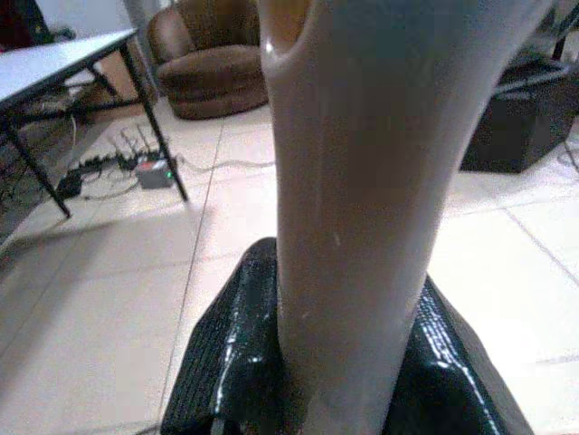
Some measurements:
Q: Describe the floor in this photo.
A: The floor is covered in large, light-coloured tiles.
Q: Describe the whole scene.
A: A smooth, pale cream object that narrows toward the bottom fills the middle of the view, with black ribbed gripper fingers at its lower end. Behind it is an indoor room with a light tiled floor, a brown rounded armchair and a table with dark legs. Cables and a small box lie on the floor near the table, and a dark boxy object stands on the right.
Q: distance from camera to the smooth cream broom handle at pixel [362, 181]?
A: ~0.058 m.
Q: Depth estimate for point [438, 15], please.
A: ~0.046 m.
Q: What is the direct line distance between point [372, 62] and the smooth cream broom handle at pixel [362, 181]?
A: ~0.017 m.
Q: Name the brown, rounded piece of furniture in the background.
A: An armchair
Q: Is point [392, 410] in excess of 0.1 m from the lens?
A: No.
